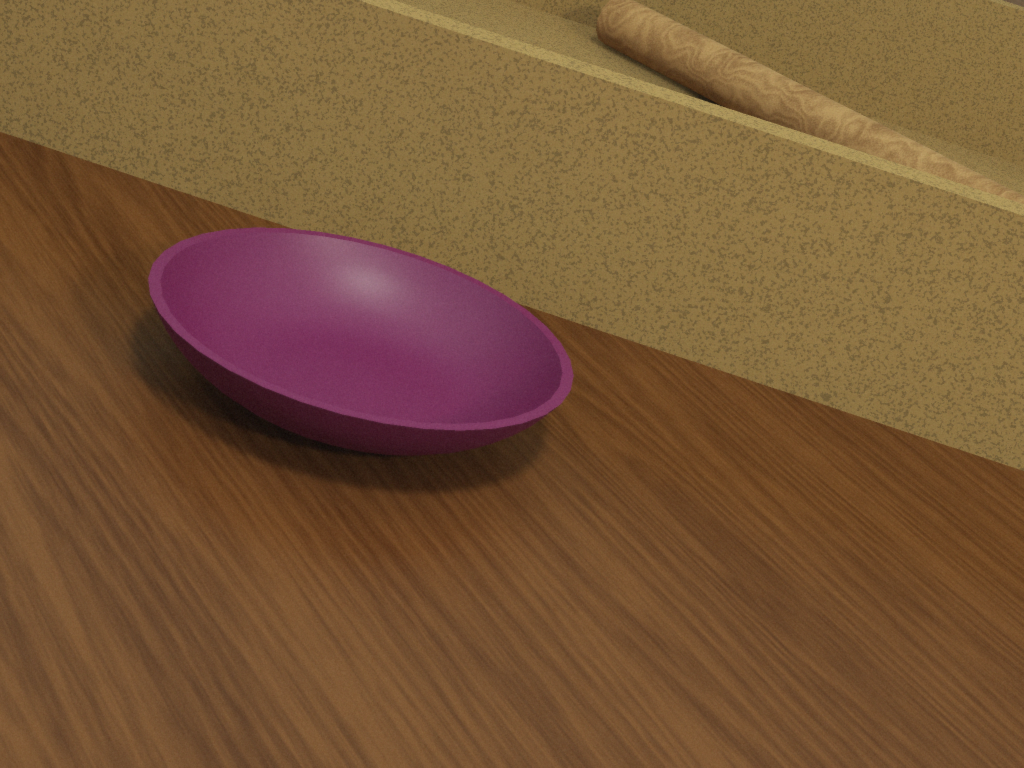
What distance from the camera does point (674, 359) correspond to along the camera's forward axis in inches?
21.35

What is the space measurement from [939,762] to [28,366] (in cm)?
22.9

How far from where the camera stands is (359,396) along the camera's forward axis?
451 millimetres

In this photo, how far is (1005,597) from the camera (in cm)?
46.0

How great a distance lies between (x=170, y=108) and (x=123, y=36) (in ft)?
0.083

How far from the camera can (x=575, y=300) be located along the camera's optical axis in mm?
544

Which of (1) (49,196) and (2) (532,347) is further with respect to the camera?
(1) (49,196)

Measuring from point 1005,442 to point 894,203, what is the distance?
0.272 ft

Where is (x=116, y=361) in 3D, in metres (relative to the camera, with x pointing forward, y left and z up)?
(0.440, 0.098, 0.006)

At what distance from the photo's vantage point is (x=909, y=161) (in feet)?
2.458

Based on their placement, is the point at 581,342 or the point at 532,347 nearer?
the point at 532,347

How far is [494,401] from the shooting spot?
461mm

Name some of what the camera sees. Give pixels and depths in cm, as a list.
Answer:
- bowl [357, 340]: 48.1 cm

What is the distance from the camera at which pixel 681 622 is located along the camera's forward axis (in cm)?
40.3

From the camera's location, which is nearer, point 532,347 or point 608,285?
point 532,347

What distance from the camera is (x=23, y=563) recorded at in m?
0.353

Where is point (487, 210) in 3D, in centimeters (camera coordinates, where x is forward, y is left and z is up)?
(53.8, 0.7, 5.3)

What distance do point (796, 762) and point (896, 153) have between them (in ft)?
1.440
